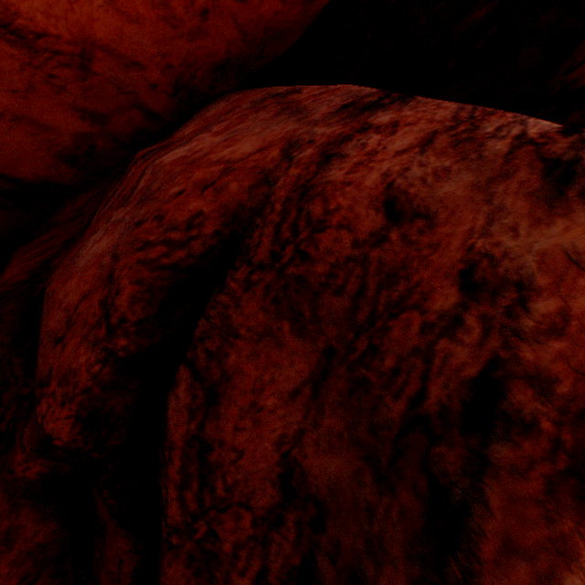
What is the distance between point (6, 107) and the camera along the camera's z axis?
3379mm

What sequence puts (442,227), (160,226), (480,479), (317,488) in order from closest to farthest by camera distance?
(480,479)
(317,488)
(442,227)
(160,226)

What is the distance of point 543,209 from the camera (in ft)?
4.94

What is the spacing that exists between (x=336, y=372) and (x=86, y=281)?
2.01 meters

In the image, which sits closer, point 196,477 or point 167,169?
point 196,477

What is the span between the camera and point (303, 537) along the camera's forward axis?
164 cm

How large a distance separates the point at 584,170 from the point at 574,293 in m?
0.71

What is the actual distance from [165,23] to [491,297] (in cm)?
431

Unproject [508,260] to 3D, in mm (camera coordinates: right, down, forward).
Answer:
(1091, -164, 1476)

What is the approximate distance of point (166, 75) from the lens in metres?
3.69

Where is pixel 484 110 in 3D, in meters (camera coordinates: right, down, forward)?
(1.62, -1.53, 2.46)

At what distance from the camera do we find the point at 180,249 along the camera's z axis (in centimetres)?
216

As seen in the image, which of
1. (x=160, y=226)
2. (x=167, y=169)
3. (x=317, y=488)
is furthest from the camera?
(x=167, y=169)

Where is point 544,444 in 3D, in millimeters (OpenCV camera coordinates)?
(949, 574, 1103)

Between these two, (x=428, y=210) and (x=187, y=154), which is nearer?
(x=428, y=210)

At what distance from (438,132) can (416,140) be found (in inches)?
7.3

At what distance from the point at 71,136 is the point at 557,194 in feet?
16.6

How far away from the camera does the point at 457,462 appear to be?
47.9 inches

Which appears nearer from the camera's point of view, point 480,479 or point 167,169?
point 480,479

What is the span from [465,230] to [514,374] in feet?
2.66

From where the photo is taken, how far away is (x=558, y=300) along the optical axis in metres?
1.30

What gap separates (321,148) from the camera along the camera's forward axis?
2287 mm

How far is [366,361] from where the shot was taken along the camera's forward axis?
163 cm
